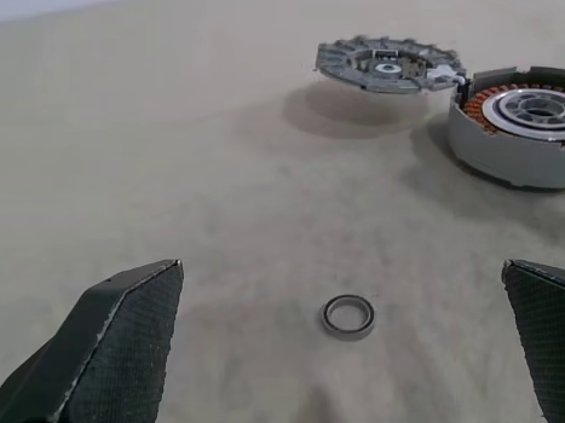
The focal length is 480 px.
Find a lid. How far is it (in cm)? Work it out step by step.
Pixel: (380, 64)
Endpoints: (317, 61), (464, 69)
Size in pixels = √((464 − 317)² + (69 − 61)²) = 147 px
Physical size ≈ 9.1 cm
Depth = focal length × physical size / size in pixels = 480 × 9.1 / 147 = 29.7 cm
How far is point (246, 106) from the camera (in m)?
0.343
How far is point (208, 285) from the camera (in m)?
0.202
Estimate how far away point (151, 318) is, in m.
0.085
